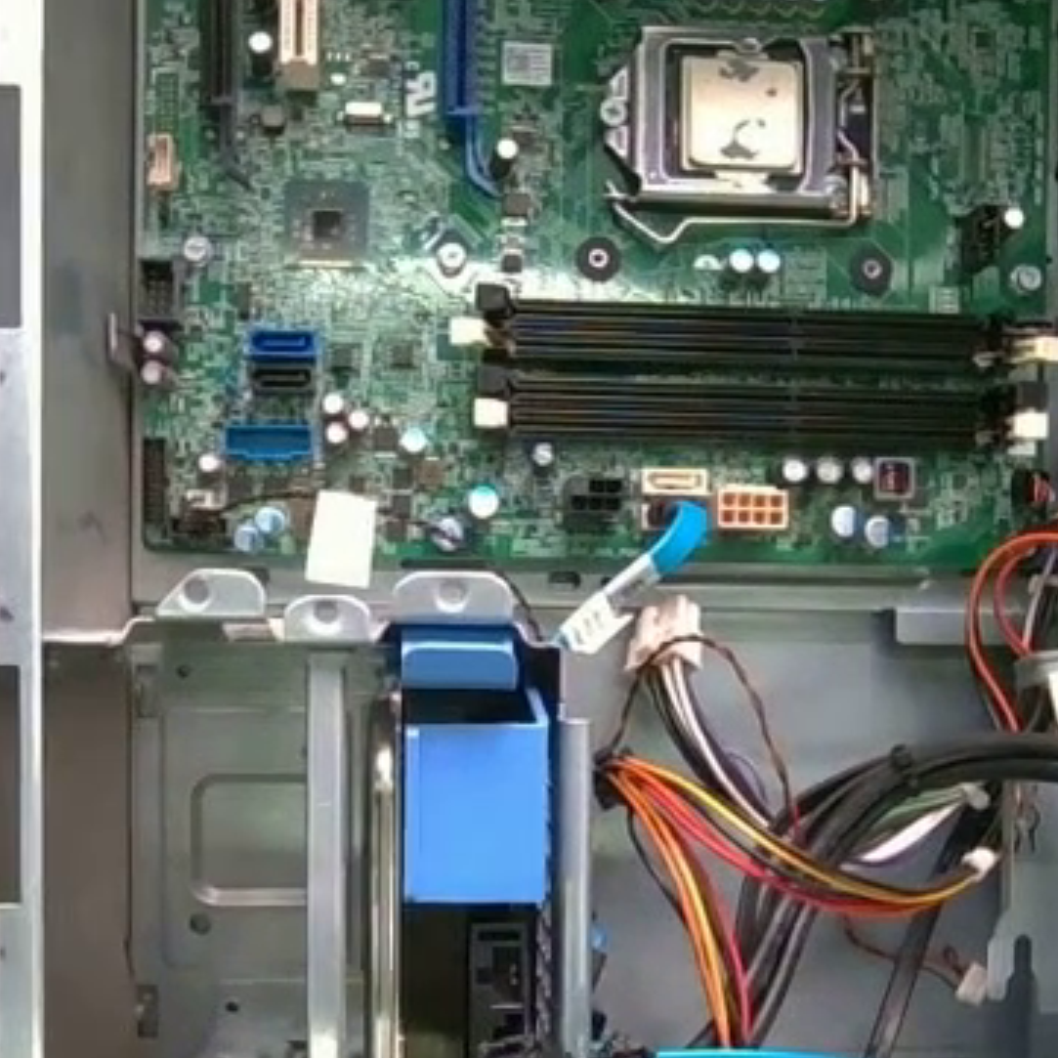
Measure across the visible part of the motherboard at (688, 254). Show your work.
Physical size ≈ 24.9 cm
Edges: (139, 254), (1044, 254)
Size in pixels = 1044 - 139 = 905 px
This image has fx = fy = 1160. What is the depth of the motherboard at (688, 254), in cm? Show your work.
Depth = focal length · physical size / size in pixels = 1160 · 24.9 / 905 = 31.9 cm
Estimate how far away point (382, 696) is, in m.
0.18
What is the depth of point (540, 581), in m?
0.32
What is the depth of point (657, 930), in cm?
33.0
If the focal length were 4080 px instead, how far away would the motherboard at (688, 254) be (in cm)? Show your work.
Depth = focal length · physical size / size in pixels = 4080 · 24.9 / 905 = 112.3 cm
